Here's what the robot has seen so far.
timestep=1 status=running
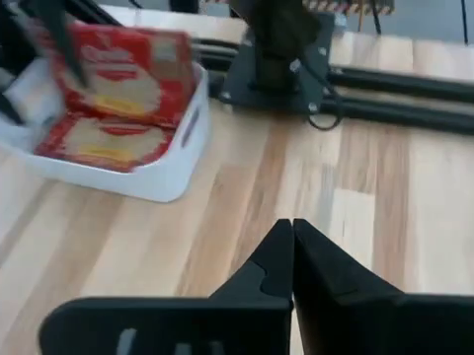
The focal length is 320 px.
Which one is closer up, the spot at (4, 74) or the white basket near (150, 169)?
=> white basket near (150, 169)
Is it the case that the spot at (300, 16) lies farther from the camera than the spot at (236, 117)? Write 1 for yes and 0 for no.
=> 0
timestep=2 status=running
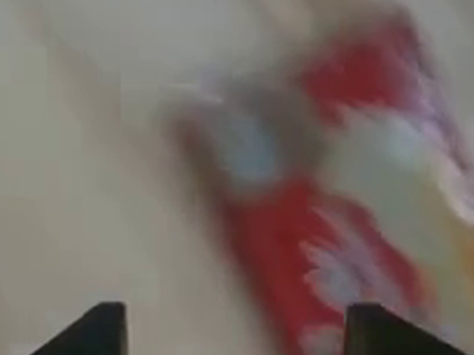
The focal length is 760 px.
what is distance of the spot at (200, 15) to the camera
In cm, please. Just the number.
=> 23.5
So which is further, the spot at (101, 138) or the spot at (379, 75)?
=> spot at (379, 75)
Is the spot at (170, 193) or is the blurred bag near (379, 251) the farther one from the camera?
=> blurred bag near (379, 251)
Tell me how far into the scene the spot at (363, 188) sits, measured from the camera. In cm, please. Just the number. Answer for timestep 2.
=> 26.2
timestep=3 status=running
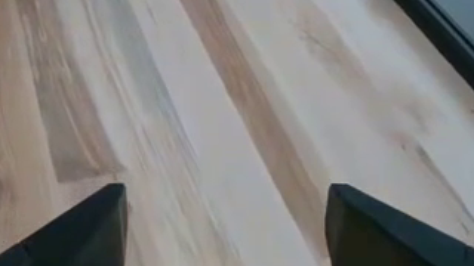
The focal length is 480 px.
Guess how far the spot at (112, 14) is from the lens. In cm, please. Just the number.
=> 36.8
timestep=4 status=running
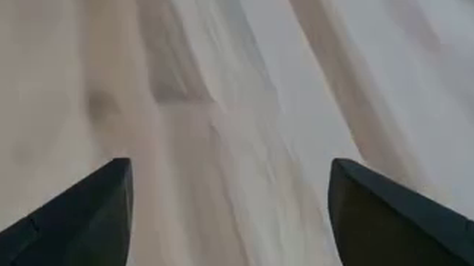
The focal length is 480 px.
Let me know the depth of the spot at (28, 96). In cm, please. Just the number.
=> 28.1
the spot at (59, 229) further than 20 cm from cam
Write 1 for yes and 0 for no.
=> 0
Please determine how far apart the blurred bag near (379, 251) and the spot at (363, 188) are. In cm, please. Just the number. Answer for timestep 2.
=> 2.2
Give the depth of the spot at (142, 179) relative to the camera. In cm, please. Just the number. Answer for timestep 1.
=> 31.1
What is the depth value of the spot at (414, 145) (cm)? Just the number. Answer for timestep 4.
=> 34.4
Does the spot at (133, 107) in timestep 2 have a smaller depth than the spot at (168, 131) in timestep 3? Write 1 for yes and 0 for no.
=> 1
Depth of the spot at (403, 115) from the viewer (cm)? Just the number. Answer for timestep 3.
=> 39.4
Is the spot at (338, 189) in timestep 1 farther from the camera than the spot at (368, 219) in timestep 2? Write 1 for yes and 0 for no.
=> 1
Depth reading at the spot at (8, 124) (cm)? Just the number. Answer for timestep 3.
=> 28.1
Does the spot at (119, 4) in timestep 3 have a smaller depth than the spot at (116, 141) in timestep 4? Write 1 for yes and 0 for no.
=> 0
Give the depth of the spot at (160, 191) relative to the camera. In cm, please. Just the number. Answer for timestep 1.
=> 32.7
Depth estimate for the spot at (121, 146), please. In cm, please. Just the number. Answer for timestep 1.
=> 36.0
